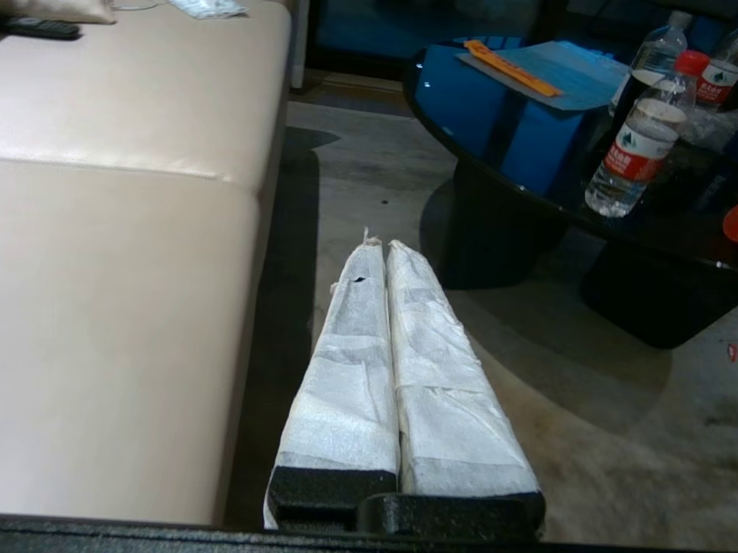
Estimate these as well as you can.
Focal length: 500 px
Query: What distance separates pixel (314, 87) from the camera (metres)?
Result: 2.037 metres
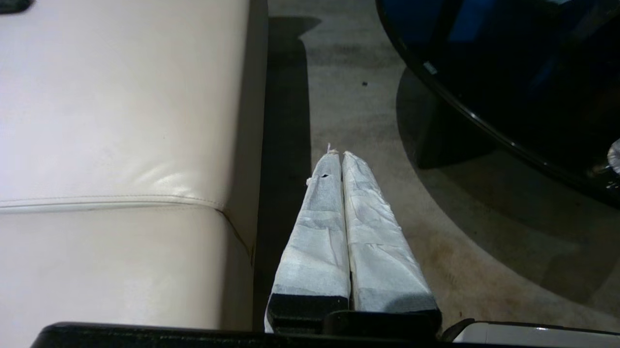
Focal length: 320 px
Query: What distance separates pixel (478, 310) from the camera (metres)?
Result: 0.690 metres
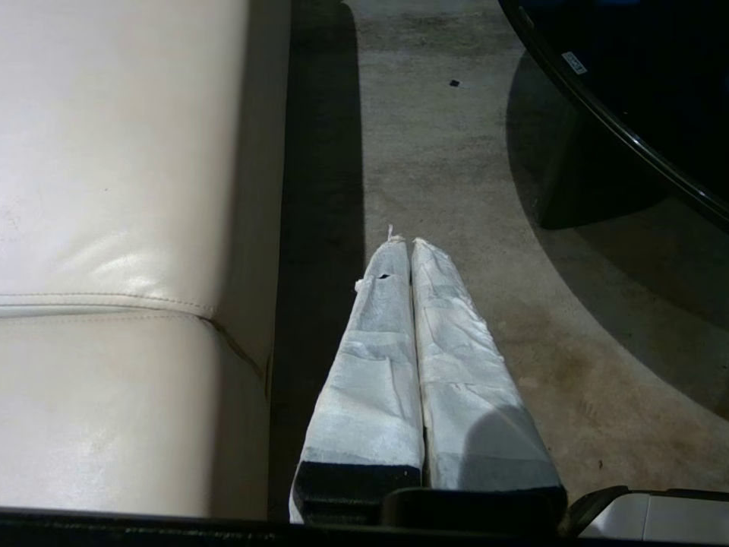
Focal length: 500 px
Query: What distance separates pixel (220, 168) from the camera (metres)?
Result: 0.383 metres
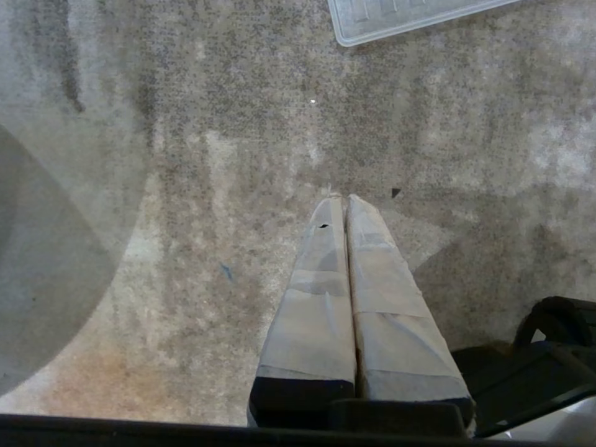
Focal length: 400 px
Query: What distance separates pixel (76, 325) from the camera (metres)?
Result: 0.586 metres
